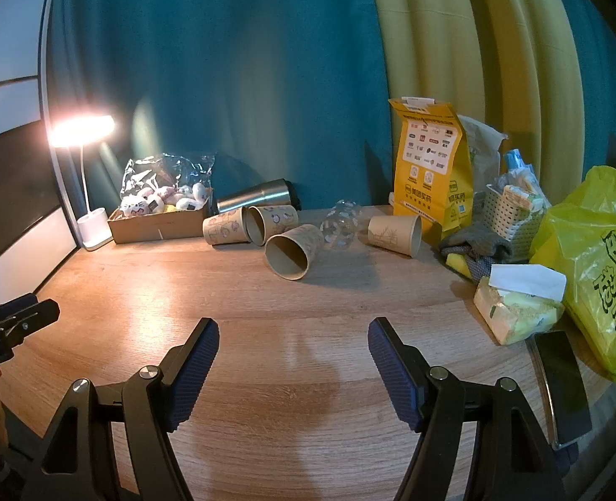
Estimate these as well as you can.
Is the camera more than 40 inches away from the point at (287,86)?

No

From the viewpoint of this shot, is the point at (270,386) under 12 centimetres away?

No

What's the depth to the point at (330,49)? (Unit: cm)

~43.8 centimetres

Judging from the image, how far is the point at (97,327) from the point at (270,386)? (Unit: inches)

~11.6 inches

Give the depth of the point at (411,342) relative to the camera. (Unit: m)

~0.279 metres

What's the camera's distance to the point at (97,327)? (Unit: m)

~0.293 metres

